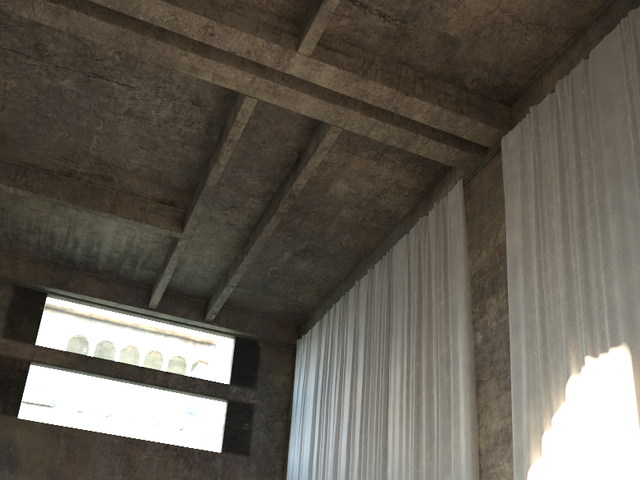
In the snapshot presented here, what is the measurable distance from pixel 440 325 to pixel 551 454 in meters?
3.63

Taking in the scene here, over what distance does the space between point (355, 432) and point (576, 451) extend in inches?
249

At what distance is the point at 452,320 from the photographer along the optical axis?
1134cm

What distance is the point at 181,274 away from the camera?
17311mm

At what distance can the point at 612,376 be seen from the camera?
773cm

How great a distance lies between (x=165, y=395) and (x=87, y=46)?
1413 inches

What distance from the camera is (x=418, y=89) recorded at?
1129 cm

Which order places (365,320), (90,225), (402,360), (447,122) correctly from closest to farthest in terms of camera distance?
(447,122), (402,360), (365,320), (90,225)

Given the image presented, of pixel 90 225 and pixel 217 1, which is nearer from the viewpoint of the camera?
pixel 217 1

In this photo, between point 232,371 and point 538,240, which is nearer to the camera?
point 538,240

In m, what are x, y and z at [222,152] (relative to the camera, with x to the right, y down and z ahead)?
(-1.63, -1.44, 12.52)

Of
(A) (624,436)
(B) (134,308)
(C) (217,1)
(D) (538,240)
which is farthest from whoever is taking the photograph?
(B) (134,308)

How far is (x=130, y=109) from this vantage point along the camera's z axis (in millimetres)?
12621

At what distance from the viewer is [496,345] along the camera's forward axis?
33.9 feet

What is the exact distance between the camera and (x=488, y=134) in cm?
1172

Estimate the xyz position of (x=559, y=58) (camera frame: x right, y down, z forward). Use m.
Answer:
(3.48, -2.60, 11.04)

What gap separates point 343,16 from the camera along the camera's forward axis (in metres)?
10.7

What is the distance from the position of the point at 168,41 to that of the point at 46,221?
6733 millimetres

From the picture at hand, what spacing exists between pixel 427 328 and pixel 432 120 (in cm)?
332

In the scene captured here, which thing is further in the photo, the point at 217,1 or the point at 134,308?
the point at 134,308

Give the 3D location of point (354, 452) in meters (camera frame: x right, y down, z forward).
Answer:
(0.67, 4.05, 13.40)

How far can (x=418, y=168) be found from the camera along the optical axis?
13.4 meters

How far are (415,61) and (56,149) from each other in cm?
675
